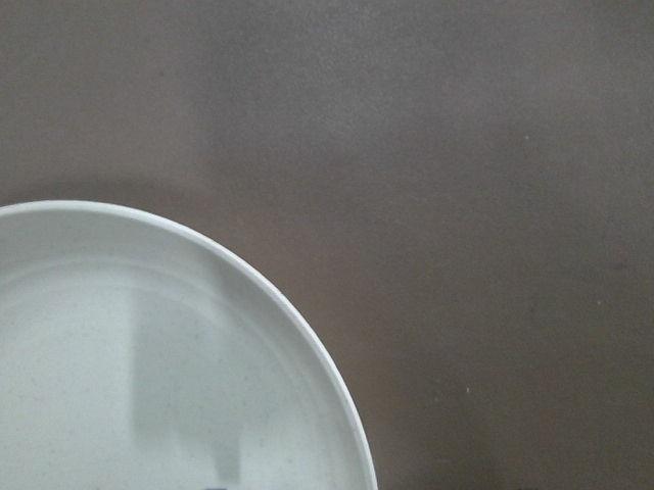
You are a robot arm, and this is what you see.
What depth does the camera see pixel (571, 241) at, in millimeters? roughly 163 mm
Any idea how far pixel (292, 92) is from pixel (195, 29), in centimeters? roughly 4.4 cm
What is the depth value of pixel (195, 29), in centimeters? roughly 17.5 cm
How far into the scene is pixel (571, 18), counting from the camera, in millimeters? roughly 165 mm
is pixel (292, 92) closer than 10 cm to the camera no
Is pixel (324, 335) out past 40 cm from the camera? no
